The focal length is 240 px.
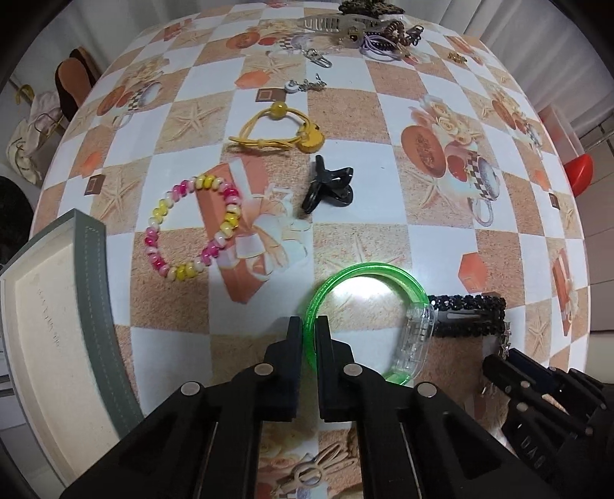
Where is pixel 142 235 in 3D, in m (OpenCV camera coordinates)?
(-0.114, -0.018, 0.132)

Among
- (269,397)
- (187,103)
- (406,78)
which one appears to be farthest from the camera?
(406,78)

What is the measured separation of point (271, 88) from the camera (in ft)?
0.53

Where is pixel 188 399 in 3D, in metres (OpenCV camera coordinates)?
(-0.038, 0.043, 0.058)

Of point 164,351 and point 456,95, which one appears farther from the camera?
point 456,95

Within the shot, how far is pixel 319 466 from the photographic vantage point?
11.4 cm

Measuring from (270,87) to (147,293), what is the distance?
0.19 meters

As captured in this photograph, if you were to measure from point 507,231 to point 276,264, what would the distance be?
19.4cm

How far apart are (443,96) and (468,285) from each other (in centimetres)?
19.8

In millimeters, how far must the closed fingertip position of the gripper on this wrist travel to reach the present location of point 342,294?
25

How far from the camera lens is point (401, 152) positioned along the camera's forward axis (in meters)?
0.15

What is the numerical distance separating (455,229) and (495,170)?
9.9 cm

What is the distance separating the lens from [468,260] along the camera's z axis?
14.4 cm

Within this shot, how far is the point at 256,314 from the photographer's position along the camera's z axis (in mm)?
130

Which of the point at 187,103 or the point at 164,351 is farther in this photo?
the point at 187,103

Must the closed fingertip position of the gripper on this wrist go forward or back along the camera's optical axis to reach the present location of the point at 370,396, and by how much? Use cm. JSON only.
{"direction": "back", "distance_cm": 6.8}

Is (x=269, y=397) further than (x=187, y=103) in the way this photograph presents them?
No

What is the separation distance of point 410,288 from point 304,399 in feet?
0.30

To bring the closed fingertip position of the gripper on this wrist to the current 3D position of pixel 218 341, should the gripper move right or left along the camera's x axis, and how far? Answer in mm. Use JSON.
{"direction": "left", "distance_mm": 53}

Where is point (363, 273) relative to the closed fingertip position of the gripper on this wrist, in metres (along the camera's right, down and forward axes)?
(0.031, -0.028, 0.002)

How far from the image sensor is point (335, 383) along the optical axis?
0.238 ft

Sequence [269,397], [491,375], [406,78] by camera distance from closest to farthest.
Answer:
[269,397], [491,375], [406,78]

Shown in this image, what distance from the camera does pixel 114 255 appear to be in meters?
0.13

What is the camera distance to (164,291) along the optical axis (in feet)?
0.42

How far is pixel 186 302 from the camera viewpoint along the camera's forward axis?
0.419 ft

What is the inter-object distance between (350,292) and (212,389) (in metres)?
0.09

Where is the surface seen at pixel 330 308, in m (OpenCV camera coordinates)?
(0.012, 0.026, 0.133)
